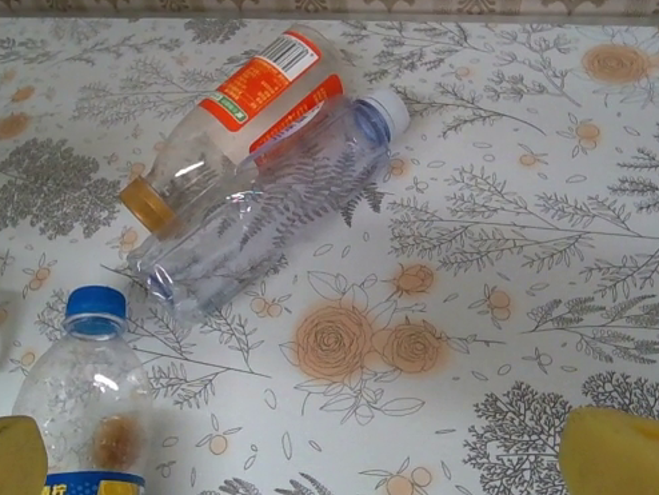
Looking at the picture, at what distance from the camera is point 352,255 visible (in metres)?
0.30

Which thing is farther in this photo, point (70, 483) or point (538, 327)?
point (538, 327)

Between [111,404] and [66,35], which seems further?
[66,35]

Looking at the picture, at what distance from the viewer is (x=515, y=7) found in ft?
1.38

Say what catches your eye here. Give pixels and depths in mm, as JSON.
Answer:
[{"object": "blue-capped bottle", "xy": [86, 412], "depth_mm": 237}]

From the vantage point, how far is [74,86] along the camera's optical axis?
1.406 ft

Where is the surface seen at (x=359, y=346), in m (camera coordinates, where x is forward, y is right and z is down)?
(0.275, 0.015, 0.051)

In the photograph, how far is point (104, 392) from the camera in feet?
0.81

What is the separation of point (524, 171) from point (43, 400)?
0.950ft

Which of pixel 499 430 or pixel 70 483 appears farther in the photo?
pixel 499 430

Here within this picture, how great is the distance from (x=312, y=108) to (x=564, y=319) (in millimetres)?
178

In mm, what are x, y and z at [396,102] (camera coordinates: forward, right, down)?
(308, 39, -86)

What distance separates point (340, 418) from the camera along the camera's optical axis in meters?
0.26

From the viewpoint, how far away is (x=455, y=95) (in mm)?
361

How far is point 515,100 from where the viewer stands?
1.150ft

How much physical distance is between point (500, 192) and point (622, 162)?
0.07 meters

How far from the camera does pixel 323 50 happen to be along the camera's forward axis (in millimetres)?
315

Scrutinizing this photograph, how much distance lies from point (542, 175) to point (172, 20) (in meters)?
0.34
